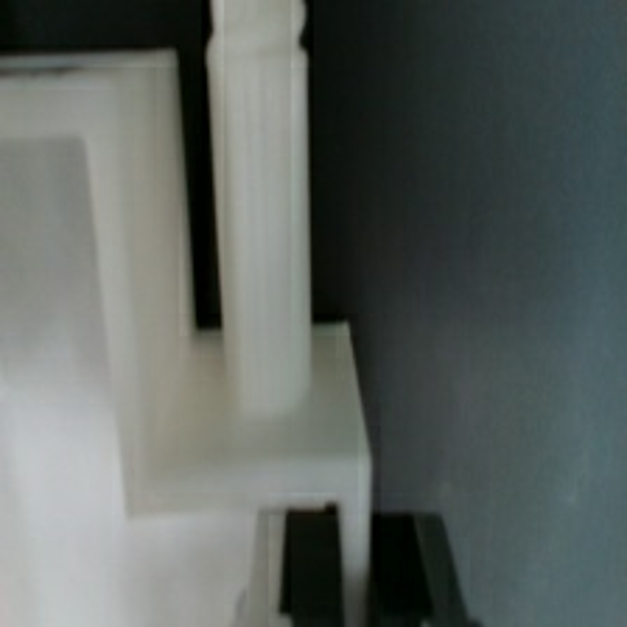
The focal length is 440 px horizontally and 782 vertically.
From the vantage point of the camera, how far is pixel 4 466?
0.086 meters

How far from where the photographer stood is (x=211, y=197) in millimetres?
79

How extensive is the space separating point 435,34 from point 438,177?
0.049ft

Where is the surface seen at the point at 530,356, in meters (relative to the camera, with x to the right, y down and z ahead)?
(0.046, 0.006, 0.095)

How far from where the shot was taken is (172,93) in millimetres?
74

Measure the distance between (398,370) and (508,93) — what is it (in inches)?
1.46

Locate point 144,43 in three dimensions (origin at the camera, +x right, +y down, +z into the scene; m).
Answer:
(-0.031, -0.026, 0.078)

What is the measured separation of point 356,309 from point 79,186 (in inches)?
2.07

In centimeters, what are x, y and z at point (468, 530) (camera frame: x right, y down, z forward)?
(3.5, 2.9, 10.3)

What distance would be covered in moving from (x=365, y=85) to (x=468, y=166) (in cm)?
2.2

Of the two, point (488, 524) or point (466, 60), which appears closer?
point (466, 60)

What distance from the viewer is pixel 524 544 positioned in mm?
105

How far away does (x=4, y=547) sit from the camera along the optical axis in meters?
0.090

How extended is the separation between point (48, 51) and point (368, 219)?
0.060m

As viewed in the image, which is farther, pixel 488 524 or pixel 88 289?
pixel 488 524

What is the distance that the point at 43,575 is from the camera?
91 millimetres

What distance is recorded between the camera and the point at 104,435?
8.5 cm

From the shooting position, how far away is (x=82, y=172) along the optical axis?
76 mm

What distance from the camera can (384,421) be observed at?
9.6 cm

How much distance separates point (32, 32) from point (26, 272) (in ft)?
0.078

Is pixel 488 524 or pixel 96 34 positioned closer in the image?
pixel 96 34
